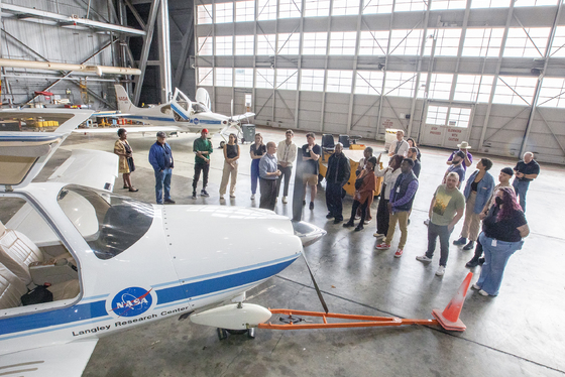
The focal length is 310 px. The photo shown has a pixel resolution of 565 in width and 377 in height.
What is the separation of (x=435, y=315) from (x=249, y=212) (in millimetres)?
2789

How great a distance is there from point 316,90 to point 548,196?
48.5 ft

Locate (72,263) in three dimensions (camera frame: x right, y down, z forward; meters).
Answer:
(-2.15, 0.77, 3.19)

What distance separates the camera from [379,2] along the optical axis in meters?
18.0

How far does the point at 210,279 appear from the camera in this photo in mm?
2774

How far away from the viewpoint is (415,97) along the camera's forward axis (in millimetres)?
17826

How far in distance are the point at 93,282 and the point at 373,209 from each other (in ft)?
22.0

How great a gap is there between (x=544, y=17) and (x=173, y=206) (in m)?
19.3

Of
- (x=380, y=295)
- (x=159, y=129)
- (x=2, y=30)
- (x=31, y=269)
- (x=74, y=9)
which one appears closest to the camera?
(x=31, y=269)

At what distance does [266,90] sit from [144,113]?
10003 mm

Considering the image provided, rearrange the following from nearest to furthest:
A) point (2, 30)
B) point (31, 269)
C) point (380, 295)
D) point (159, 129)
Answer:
point (31, 269) → point (380, 295) → point (159, 129) → point (2, 30)

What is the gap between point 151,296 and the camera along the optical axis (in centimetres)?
262

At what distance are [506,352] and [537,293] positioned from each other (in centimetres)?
169

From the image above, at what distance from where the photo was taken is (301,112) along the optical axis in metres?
21.9

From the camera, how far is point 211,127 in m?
14.7

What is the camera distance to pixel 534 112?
15.4m

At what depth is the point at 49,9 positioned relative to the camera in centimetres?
1997

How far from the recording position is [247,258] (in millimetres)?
2898

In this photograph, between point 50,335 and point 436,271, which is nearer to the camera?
point 50,335

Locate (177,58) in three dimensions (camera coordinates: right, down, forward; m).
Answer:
(-8.81, -10.86, 26.03)

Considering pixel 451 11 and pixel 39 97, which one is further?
pixel 39 97

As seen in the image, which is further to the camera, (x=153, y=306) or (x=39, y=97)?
(x=39, y=97)

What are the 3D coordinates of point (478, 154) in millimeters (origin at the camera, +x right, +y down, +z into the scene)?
(10636, -1835, 16609)
